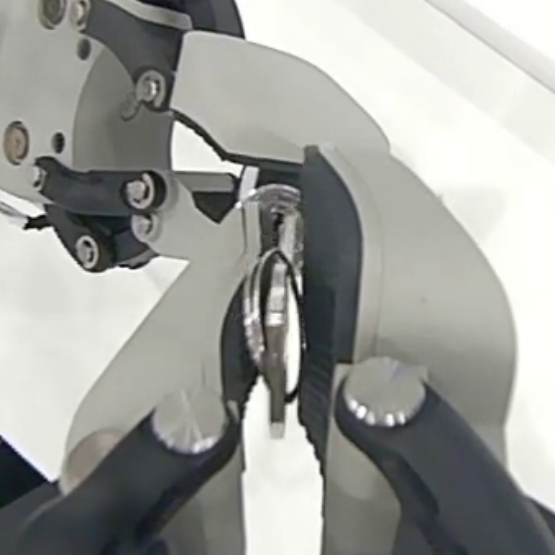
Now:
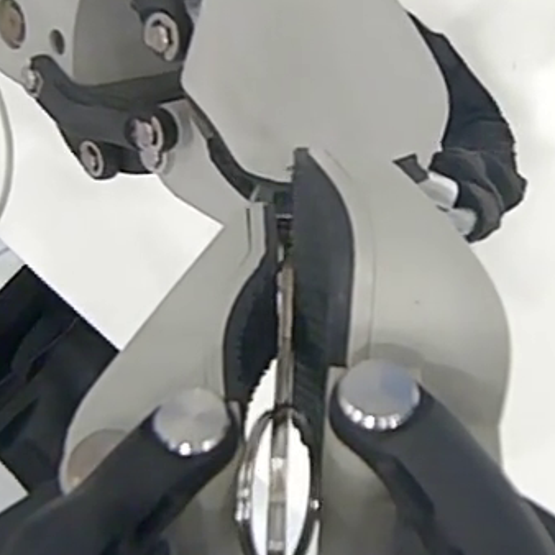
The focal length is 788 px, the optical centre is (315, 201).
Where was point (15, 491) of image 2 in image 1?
out of view
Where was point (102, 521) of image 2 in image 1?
on the gripper
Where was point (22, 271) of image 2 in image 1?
out of view
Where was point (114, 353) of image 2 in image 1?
hidden
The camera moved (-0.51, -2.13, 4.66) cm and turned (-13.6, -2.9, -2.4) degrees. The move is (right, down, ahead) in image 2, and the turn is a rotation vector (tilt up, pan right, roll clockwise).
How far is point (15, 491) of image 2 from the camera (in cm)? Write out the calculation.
Match in image 1: out of view, so can't triangulate
Estimated depth: about 49.8 cm
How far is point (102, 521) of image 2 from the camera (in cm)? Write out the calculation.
Match in image 1: it moves with the camera, so can't triangulate
Estimated depth: about 7.3 cm
